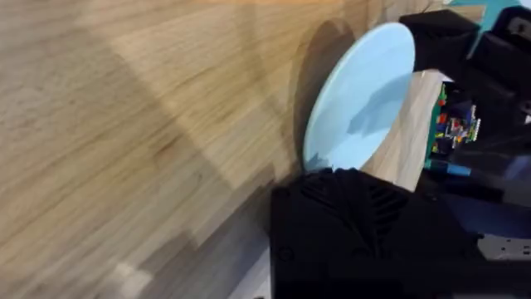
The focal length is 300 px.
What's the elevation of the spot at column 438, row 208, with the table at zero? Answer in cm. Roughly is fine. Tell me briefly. Its height is 8 cm.
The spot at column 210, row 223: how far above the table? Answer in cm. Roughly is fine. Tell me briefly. Its height is 0 cm.
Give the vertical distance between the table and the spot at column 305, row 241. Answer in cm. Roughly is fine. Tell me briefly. It's 4 cm up.
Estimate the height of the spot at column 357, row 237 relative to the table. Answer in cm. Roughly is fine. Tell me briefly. Its height is 6 cm.
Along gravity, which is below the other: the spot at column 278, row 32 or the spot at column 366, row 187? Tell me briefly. It's the spot at column 278, row 32.
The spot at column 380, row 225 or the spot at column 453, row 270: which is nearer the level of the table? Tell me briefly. The spot at column 380, row 225 is lower.
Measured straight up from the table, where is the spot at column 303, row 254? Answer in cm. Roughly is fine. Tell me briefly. Its height is 4 cm.
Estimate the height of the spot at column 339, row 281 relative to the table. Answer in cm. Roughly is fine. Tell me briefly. Its height is 6 cm.
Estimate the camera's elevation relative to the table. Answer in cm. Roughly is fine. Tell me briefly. It's 8 cm up.
